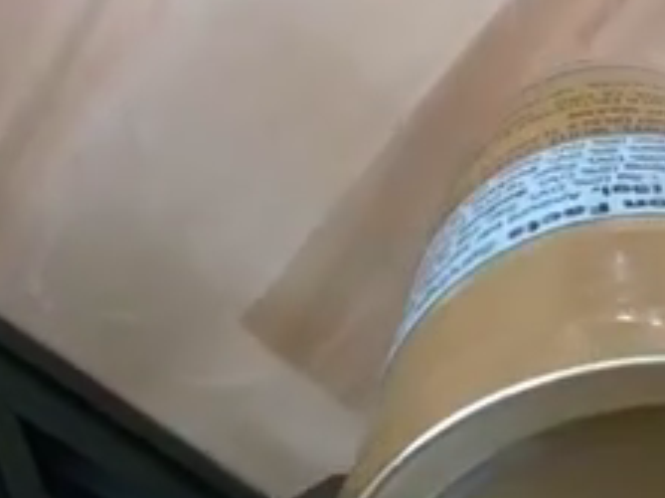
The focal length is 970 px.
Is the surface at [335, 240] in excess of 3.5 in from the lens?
Yes
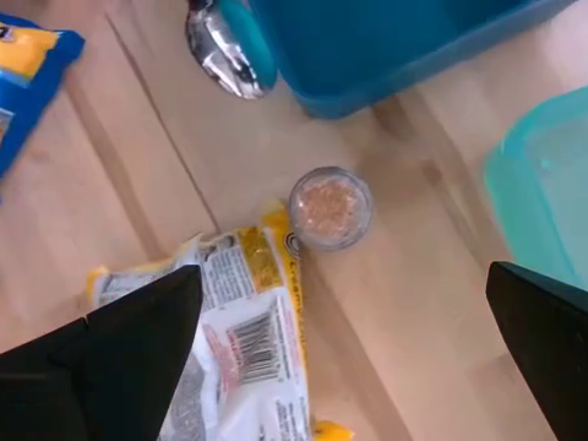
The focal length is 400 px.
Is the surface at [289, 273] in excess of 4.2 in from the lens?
Yes
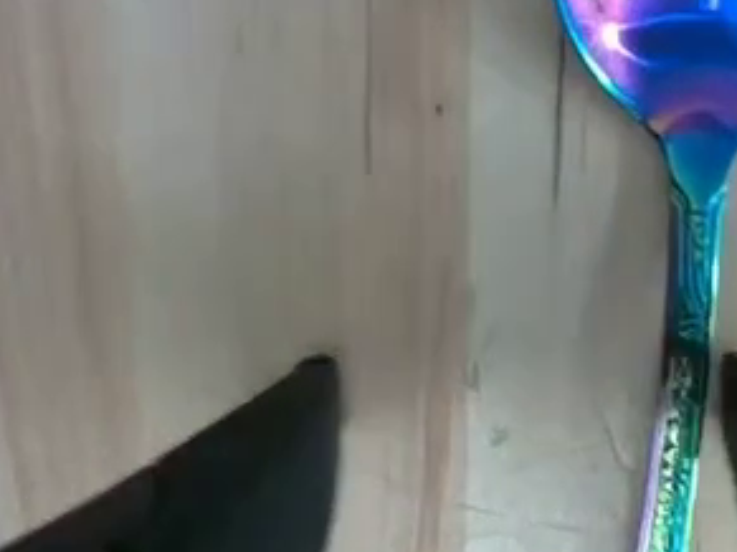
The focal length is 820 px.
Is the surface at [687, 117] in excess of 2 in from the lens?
Yes
